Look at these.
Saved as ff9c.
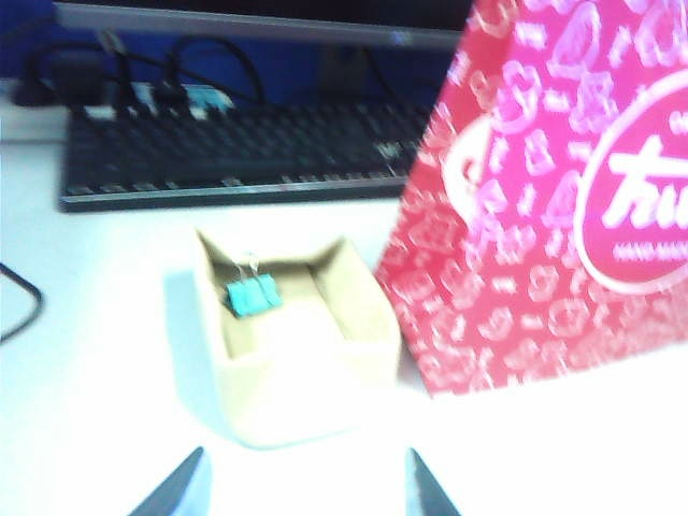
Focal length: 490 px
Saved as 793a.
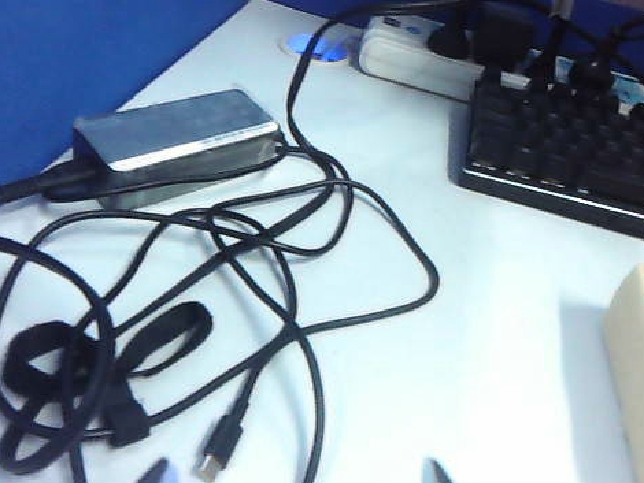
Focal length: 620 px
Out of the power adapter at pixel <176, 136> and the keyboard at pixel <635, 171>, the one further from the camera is the keyboard.
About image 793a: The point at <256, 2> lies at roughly 631 millimetres from the camera.
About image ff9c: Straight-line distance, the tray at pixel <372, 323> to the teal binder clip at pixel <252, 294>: 83 millimetres.
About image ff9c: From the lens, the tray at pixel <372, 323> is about 290 millimetres away.
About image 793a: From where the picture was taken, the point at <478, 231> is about 382 millimetres away.
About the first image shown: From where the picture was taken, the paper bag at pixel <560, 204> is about 245 millimetres away.
